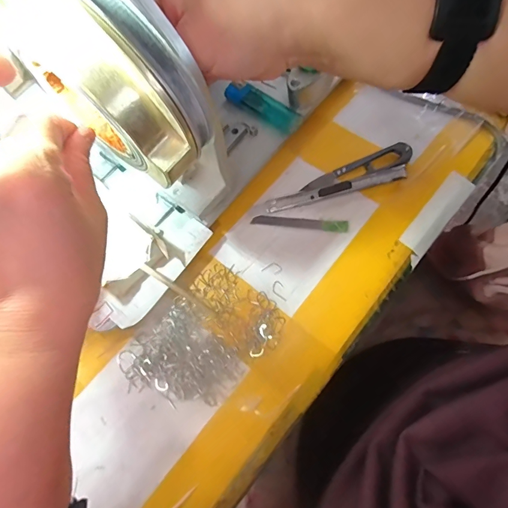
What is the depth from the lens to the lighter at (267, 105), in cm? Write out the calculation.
Opposite edges: (227, 86), (296, 127)
Real size across the line of sight ≈ 7.3 cm
Size in the image = √((296 − 227)² + (127 − 86)²) = 80 px
Focal length ≈ 390 px
Distance = focal length × real size ÷ size in the image = 390 × 7.3 ÷ 80 = 35.6 cm
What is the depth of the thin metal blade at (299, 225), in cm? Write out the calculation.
Opposite edges: (251, 220), (349, 227)
Real size across the line of sight ≈ 8.4 cm
Size in the image = √((349 − 251)² + (227 − 220)²) = 98 px
Distance = focal length × real size ÷ size in the image = 390 × 8.4 ÷ 98 = 33.4 cm
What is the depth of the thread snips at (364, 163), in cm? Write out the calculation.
Opposite edges: (301, 188), (411, 156)
Real size across the line of sight ≈ 10.1 cm
Size in the image = √((411 − 301)² + (188 − 156)²) = 115 px
Distance = focal length × real size ÷ size in the image = 390 × 10.1 ÷ 115 = 34.3 cm
